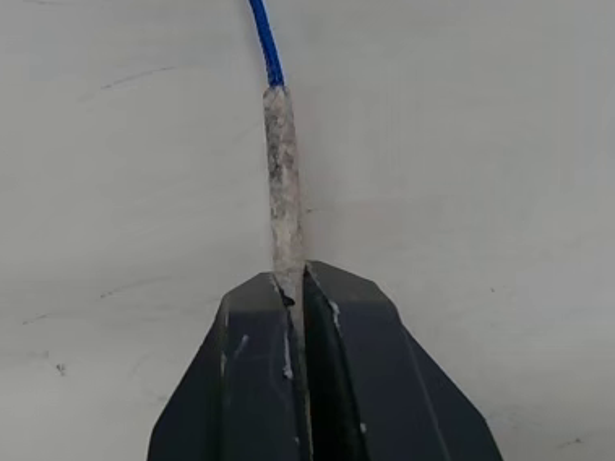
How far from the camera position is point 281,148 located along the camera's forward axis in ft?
0.368

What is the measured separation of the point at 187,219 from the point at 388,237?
0.115 feet

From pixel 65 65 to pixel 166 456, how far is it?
0.086 metres

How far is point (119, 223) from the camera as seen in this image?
110mm

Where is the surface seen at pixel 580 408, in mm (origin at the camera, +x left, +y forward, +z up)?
(-43, 105, -28)

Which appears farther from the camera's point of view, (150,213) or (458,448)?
(150,213)

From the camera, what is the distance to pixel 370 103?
11.8 centimetres

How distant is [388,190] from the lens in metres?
0.114

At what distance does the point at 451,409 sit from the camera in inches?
2.68

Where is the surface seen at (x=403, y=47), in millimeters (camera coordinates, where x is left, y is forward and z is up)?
(-18, 124, 34)

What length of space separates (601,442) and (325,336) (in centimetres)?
5.5

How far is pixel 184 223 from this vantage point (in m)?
0.111

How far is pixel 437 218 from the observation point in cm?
11.4

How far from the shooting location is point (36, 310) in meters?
0.103

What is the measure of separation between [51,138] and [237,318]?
6.2 cm

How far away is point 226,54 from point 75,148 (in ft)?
0.111

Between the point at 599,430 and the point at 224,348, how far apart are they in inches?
2.62

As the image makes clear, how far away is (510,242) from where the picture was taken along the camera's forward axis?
0.375 ft

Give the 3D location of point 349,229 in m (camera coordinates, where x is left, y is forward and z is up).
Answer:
(-0.007, 0.111, 0.000)
